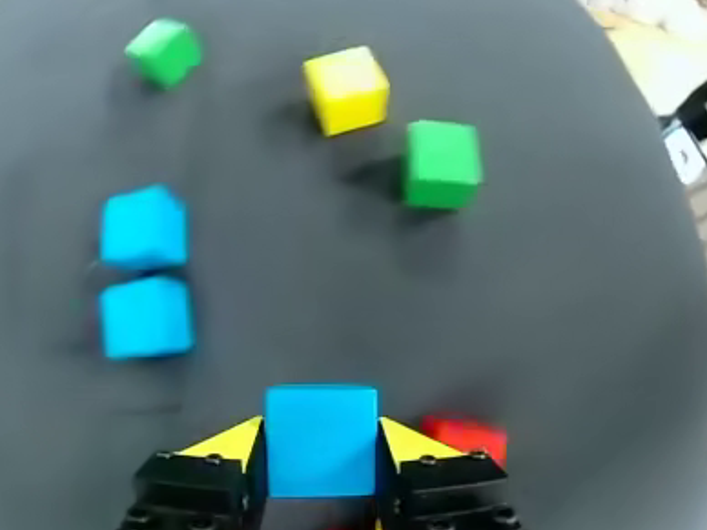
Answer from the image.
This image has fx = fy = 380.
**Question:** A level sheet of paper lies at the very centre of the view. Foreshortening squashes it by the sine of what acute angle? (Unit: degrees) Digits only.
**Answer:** 77

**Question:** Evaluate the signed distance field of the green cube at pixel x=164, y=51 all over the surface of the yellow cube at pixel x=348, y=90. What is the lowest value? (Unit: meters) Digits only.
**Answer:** 0.08

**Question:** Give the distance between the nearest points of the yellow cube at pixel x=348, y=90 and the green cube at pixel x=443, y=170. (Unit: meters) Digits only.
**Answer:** 0.02

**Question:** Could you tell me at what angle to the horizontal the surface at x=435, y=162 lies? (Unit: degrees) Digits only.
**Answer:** 0

